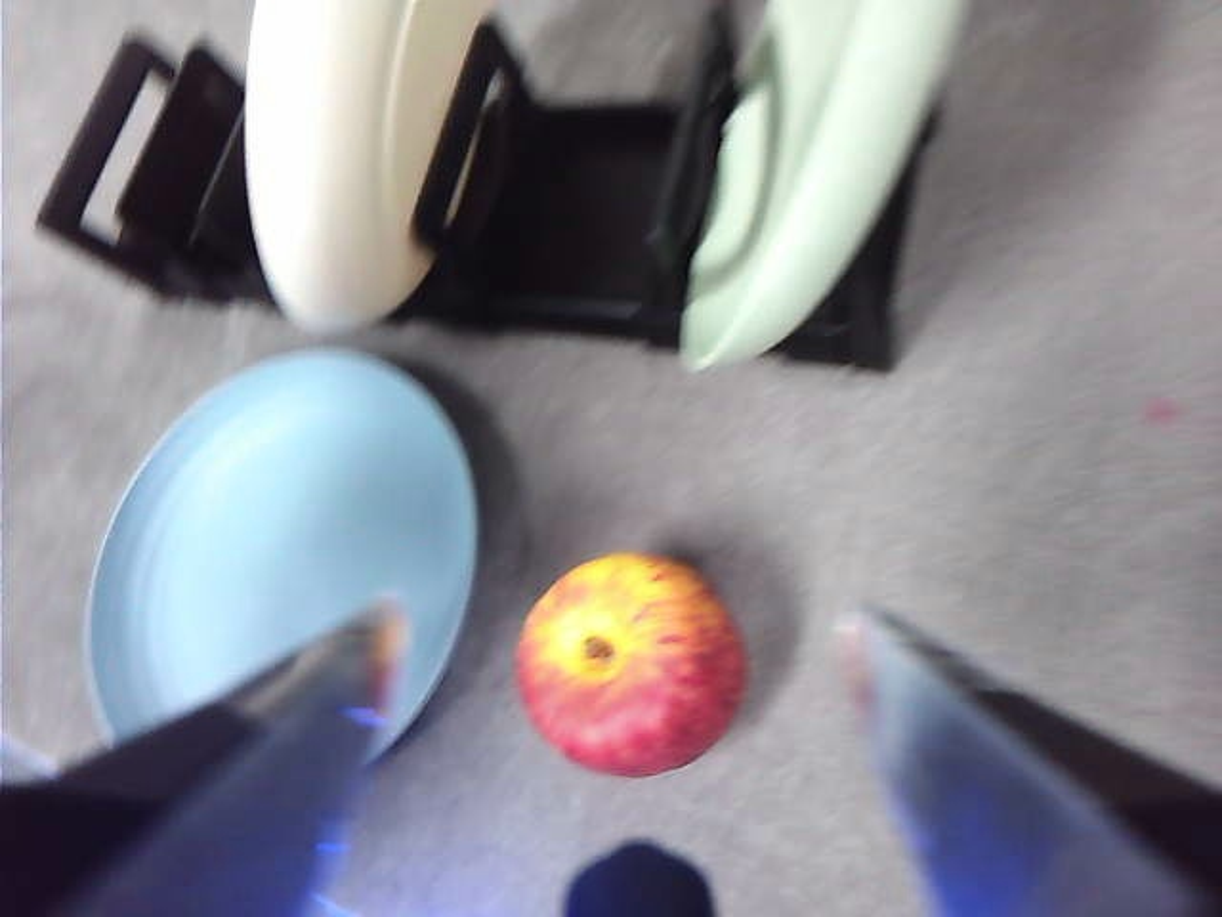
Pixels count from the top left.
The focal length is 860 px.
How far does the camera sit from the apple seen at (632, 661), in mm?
approximately 256 mm
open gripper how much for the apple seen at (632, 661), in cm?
approximately 7.1 cm
